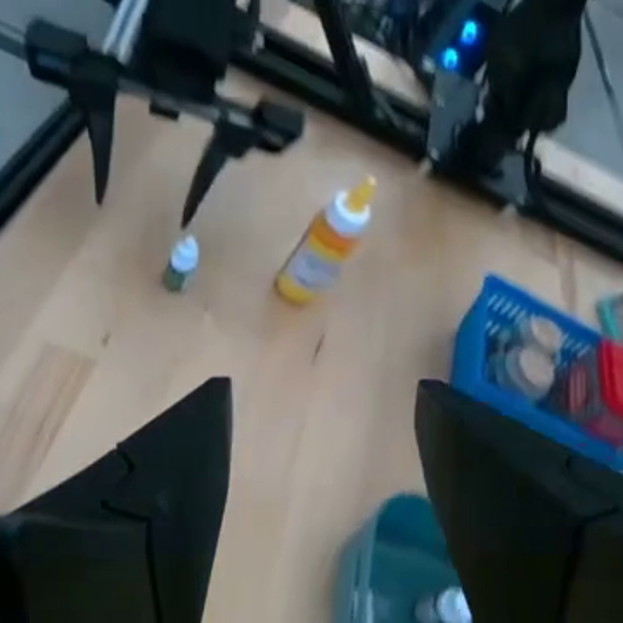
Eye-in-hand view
**I'd like to know the width of the bottle located at (327, 243). (in cm) Number only.**
3.2

**The bottle located at (327, 243) — depth in cm? Number only.**
38.0

